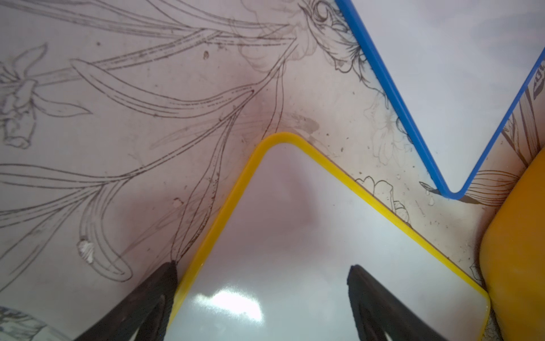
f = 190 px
Q1. distance camera the blue-edged whiteboard at (455, 56)
A1. 15.9 cm

Q2. How much higher or lower than the tool line is the blue-edged whiteboard at (455, 56), as seen by the wrist camera?
A2. up 9.3 cm

Q3. Give the horizontal offset in the image from the fingertips to the blue-edged whiteboard at (455, 56).
A3. right 16.1 cm

